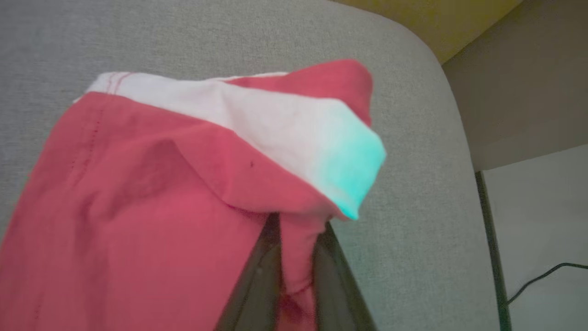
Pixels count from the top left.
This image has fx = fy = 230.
1. Report the point-to-point distance between the grey seat cushion at 413,114 and the spot at pixel 345,52. Spell it out.
Nine centimetres.
2. Report the point-to-point distance between the spot at pixel 530,93 and the spot at pixel 47,43. Spell it out.
Fifty-seven centimetres.
3. Report the point-to-point distance between the spot at pixel 491,113 and the spot at pixel 280,31. Spell it out.
Forty-two centimetres.
4. Report the point-to-point distance between the spot at pixel 484,97 and the spot at pixel 483,305. Spell it out.
Thirty-nine centimetres.
